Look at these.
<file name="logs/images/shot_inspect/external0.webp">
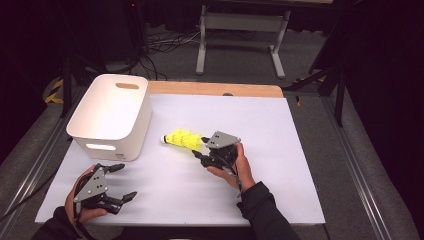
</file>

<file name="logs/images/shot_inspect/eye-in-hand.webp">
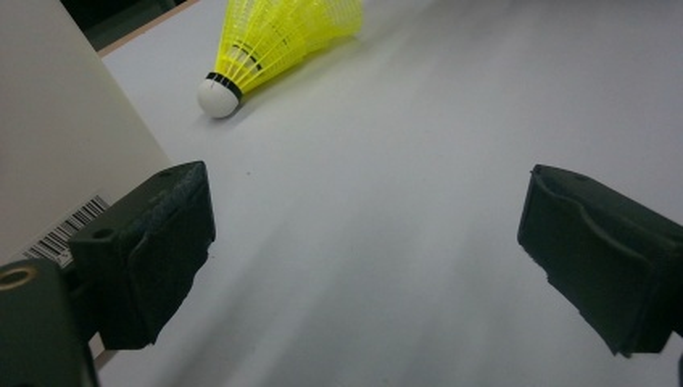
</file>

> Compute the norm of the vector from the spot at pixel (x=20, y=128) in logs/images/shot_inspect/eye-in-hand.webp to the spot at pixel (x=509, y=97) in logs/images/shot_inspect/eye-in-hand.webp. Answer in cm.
21.5 cm
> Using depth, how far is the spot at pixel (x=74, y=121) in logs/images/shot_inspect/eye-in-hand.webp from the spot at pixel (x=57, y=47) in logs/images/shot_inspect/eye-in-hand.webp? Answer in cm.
2.2 cm
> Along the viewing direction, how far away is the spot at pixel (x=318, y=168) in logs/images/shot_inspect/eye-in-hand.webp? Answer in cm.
18.9 cm
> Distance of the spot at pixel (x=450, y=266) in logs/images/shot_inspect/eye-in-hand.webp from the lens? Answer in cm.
13.7 cm
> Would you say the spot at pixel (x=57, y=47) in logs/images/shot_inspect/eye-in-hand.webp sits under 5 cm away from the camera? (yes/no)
No
